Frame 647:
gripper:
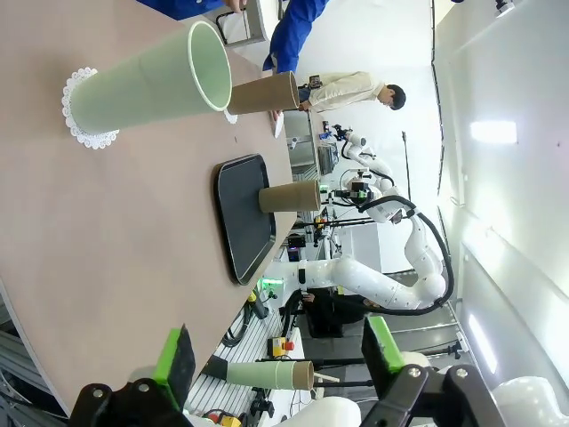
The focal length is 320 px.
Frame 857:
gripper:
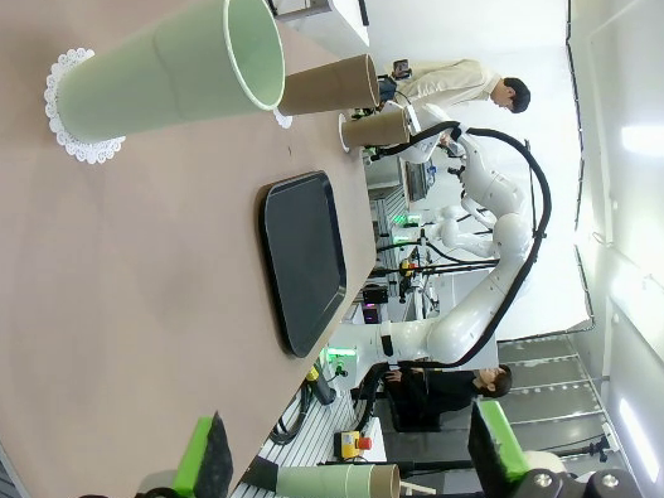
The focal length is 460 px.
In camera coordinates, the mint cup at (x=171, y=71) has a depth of 25.1 cm.
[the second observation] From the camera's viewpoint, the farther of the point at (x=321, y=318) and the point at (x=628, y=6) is the point at (x=628, y=6).
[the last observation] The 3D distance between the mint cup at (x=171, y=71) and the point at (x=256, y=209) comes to 36.5 cm.
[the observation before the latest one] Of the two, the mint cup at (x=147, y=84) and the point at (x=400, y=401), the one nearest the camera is the point at (x=400, y=401).
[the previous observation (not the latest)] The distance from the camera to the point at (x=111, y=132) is 34.4 cm.
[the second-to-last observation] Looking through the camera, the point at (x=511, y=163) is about 236.7 cm away.
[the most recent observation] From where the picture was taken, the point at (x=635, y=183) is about 291.2 cm away.
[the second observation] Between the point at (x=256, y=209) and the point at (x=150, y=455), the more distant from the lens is the point at (x=256, y=209).
